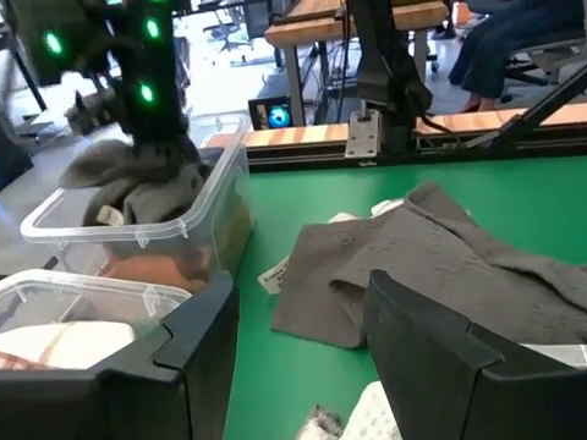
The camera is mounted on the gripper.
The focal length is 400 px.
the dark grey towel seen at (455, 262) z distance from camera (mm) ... 325
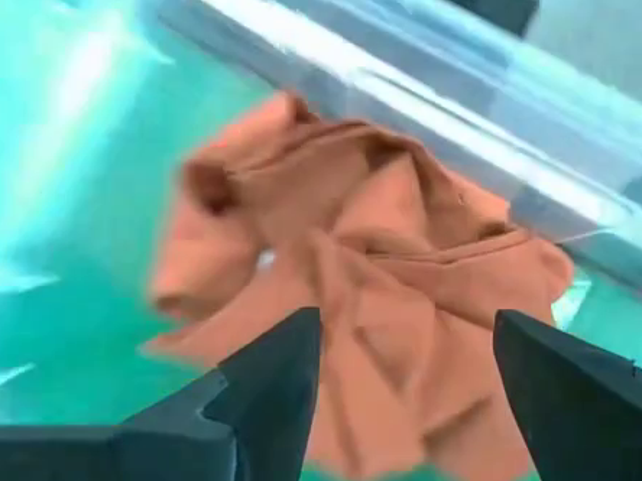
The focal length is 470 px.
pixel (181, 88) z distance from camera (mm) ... 304
